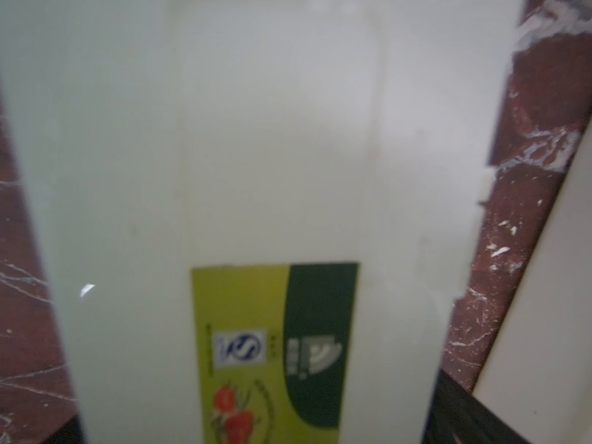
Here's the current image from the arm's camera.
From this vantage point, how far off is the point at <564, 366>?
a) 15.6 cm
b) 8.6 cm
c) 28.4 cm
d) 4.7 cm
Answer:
a
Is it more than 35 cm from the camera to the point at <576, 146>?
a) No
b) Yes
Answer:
a
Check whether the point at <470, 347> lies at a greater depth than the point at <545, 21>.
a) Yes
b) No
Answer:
a
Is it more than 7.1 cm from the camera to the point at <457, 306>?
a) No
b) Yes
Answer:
b
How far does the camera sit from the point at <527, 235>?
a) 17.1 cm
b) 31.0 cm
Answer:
a
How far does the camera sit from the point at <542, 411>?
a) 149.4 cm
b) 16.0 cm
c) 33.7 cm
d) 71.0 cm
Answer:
b
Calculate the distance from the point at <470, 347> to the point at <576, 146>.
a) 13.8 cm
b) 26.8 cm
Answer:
a
